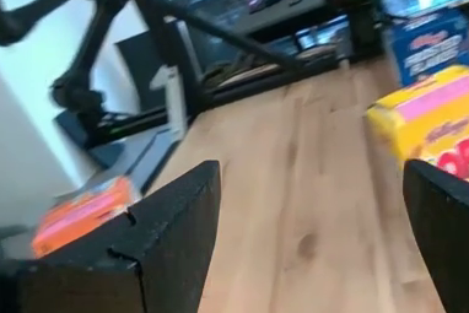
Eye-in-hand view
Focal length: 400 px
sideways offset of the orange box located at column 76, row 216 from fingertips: left 16 centimeters
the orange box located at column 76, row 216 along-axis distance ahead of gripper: 15 centimeters
